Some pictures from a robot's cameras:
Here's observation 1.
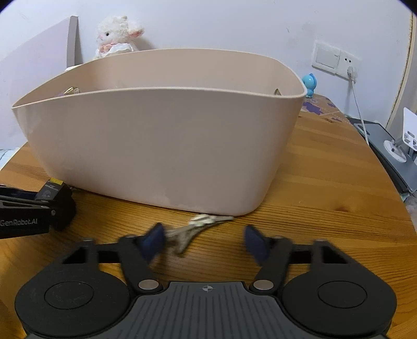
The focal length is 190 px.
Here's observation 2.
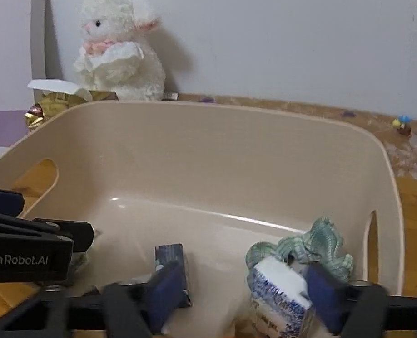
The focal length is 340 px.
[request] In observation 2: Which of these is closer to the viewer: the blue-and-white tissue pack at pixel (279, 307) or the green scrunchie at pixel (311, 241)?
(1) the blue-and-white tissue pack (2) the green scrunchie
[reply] (1) the blue-and-white tissue pack
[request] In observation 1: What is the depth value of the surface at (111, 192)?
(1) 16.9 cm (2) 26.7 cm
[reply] (1) 16.9 cm
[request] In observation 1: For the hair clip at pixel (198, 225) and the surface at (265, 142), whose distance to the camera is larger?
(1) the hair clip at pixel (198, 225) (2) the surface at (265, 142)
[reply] (1) the hair clip at pixel (198, 225)
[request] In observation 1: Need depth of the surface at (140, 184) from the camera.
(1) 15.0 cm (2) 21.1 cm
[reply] (1) 15.0 cm
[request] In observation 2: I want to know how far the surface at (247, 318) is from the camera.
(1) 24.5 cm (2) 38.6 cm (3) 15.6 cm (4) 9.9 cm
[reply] (1) 24.5 cm
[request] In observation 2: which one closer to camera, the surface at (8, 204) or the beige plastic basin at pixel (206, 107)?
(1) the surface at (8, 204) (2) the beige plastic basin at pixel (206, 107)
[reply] (1) the surface at (8, 204)
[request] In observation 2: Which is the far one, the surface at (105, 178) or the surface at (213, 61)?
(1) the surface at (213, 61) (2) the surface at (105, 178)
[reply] (1) the surface at (213, 61)
